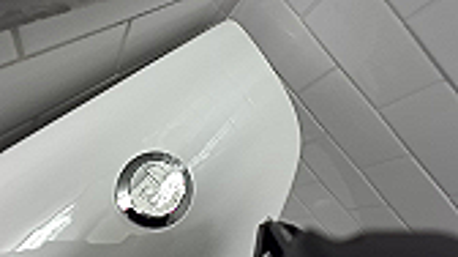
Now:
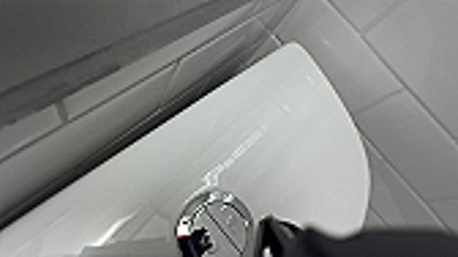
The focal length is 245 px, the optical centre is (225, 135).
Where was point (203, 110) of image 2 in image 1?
[154, 72]
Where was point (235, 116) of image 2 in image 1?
[185, 80]
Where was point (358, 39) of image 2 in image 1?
[300, 22]
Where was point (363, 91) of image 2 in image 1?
[306, 70]
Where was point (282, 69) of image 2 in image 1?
[232, 44]
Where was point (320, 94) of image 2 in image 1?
[266, 69]
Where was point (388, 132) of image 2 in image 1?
[327, 108]
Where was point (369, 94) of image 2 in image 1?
[310, 73]
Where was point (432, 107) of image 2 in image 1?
[359, 84]
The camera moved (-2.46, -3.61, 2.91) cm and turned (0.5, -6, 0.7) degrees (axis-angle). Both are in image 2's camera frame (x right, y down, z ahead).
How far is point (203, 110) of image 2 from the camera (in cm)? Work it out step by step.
In image 1: (154, 72)
Lens distortion: small
With the camera's turn undone = (154, 72) rotated by (-0.5, 6, -0.7) degrees = (180, 76)
Shift in y = 76 − 110 = -34 px
Pixels from centre = 76 − 135 = -59 px
Depth = (focal length × move down − pixels from centre × move ahead) ÷ shift = (245 × (-3.61) − (-59) × 2.91) ÷ (-34) = (-884.45 − (-171.69)) ÷ (-34) = -712.76 ÷ (-34) = 21.0 cm
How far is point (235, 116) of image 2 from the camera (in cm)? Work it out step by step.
In image 1: (185, 80)
Lens distortion: small
With the camera's turn undone = (185, 80) rotated by (-0.5, 6, -0.7) degrees = (210, 83)
Shift in y = 83 − 116 = -33 px
Pixels from centre = 83 − 135 = -52 px
Depth = (focal length × move down − pixels from centre × move ahead) ÷ shift = (245 × (-3.61) − (-52) × 2.91) ÷ (-33) = (-884.45 − (-151.32)) ÷ (-33) = -733.13 ÷ (-33) = 22.2 cm
